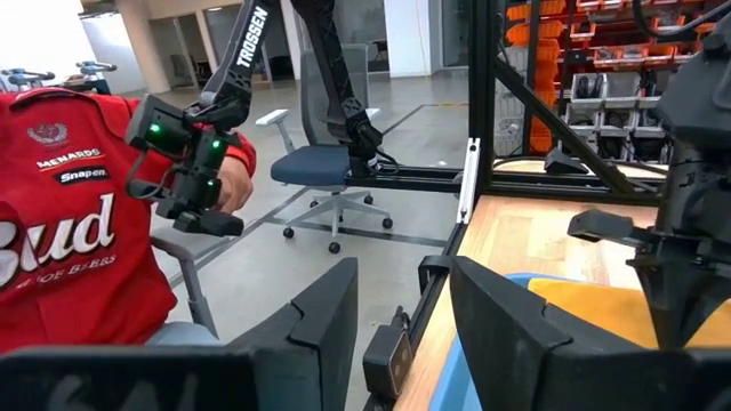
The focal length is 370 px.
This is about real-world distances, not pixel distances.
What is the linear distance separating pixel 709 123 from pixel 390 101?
502.8cm

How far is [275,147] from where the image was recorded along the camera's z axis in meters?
3.825

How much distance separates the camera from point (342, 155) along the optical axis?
204.2 centimetres

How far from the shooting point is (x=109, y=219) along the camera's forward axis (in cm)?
55.8

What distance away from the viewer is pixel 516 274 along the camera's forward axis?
442 millimetres

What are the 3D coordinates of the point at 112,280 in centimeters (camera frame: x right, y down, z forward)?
(-40.5, 11.6, 57.4)

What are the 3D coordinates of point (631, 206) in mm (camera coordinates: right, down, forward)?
(412, -2, 568)

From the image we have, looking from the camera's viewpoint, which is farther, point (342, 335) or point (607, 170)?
point (607, 170)

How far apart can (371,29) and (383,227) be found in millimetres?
4823

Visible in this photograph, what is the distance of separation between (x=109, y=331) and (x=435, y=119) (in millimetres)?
3924

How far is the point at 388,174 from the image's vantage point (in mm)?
760

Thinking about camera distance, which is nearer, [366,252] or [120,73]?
[366,252]

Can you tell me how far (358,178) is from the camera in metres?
0.766

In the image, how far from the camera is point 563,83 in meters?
2.075

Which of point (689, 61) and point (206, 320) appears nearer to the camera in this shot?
point (689, 61)

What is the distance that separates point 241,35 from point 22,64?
244.88 inches

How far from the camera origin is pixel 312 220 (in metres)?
2.437

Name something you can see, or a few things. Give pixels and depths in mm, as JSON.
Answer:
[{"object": "red shirt", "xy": [69, 239], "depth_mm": 511}]
